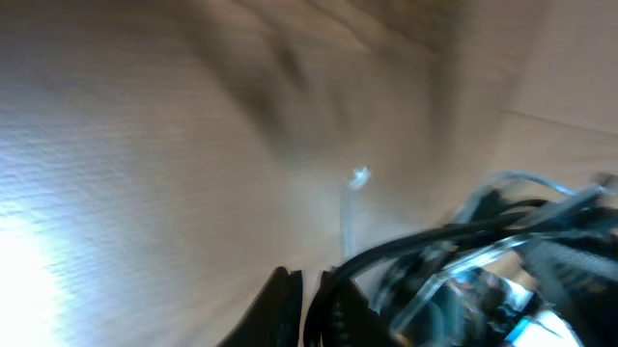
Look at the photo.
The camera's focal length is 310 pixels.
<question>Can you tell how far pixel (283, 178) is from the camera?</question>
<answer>23.0 cm, roughly.</answer>
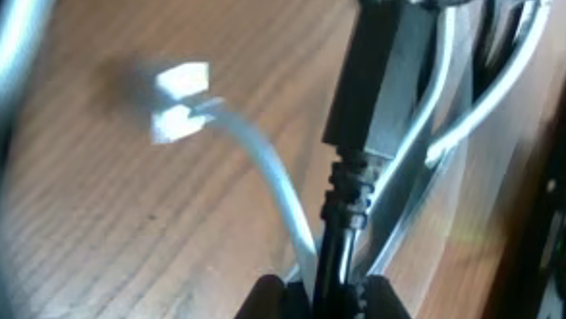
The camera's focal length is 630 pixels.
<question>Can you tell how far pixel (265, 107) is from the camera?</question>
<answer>27.8 cm, roughly.</answer>
